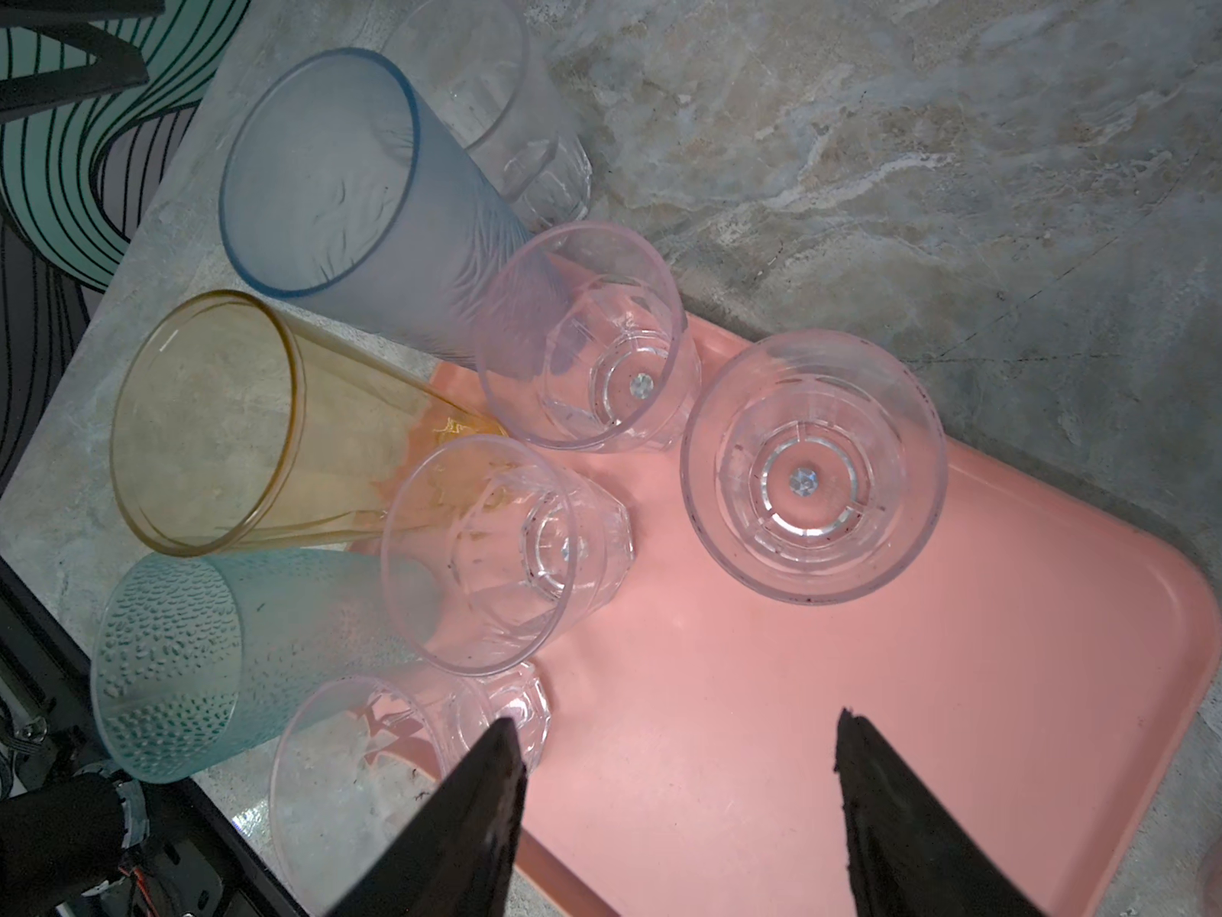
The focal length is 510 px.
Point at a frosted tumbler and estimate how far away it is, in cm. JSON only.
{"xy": [413, 221], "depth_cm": 17.2}
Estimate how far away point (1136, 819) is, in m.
0.21
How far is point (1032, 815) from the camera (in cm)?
21.5
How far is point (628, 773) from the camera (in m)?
0.26
